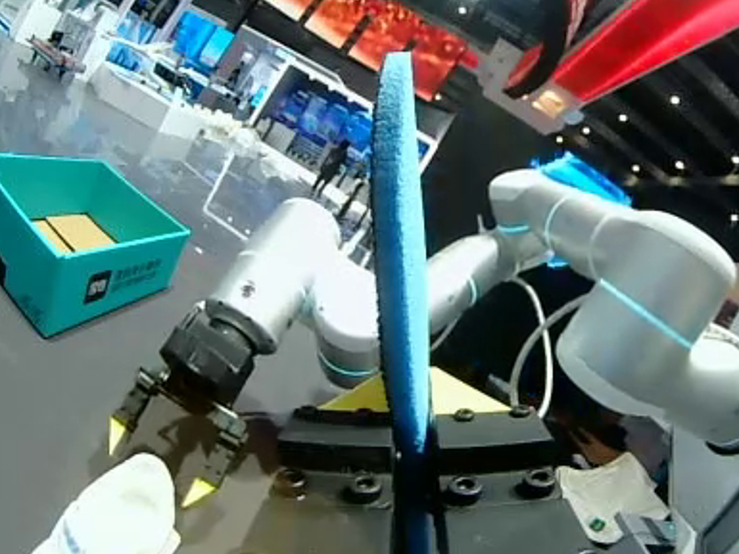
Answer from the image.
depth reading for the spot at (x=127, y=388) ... 51 cm
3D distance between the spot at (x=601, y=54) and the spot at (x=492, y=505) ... 614 cm
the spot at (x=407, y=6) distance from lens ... 615 cm
